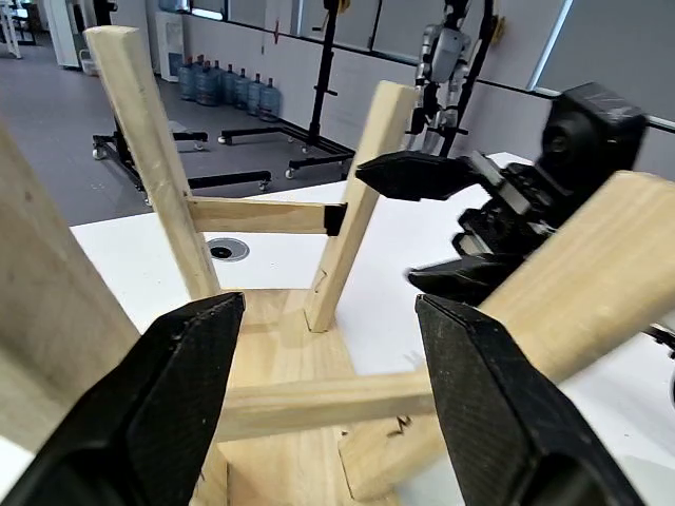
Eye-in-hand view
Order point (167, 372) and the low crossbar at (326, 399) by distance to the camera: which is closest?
Closer: point (167, 372)
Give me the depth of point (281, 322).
Maybe 31.4 cm.
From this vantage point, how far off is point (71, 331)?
The camera is 7.8 cm from point (71, 331).
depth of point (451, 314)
It's 7.9 cm away.
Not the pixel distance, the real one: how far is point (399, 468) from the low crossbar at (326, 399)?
That's roughly 8.5 cm.
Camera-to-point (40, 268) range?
It's roughly 7.0 cm from the lens.
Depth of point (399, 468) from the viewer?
17.9 cm.
